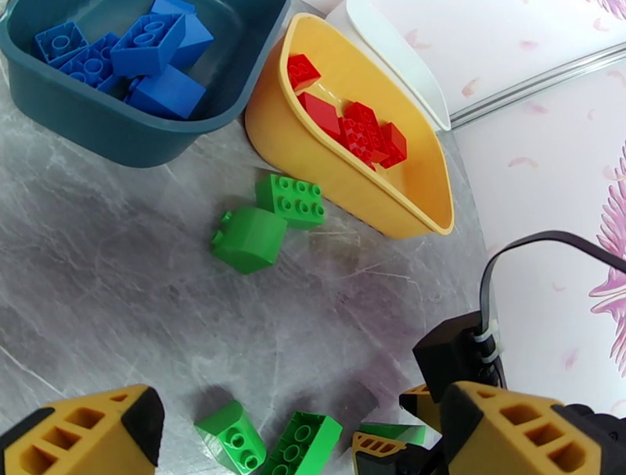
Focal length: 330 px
If you want to line up with the yellow tub located at column 403, row 200, is it a left or a right move?
Right, judging by the image.
Would the yellow tub located at column 403, row 200 remain out ahead of the end effector after it moves 0.1 meters forward? True or false?
true
Work out how much the end effector should move sideways and vertically to point at the small green brick located at column 411, row 434. [m] Round it.
It needs 0.09 meters to the right and 0.16 meters down.
How far are the fingers' ends from the studs-up green brick located at column 294, row 200, in m? Round it.
About 0.16 meters from the studs-up green brick located at column 294, row 200.
